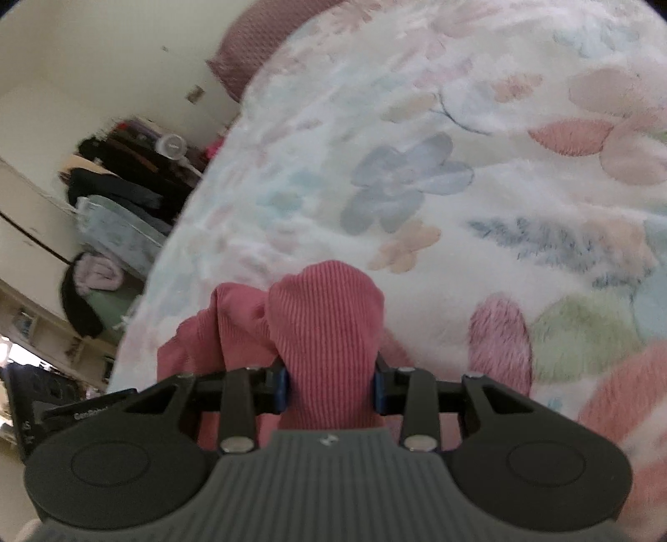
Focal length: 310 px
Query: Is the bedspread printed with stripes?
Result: No, with flowers and leaves
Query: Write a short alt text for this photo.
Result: Gripper holding pink ribbed fabric over a bed
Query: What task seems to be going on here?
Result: The gripper seems to be picking up or handling a garment on the bed, perhaps to fold it or put it away.
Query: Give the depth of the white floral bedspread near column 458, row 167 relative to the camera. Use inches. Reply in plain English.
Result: That's 10.4 in.
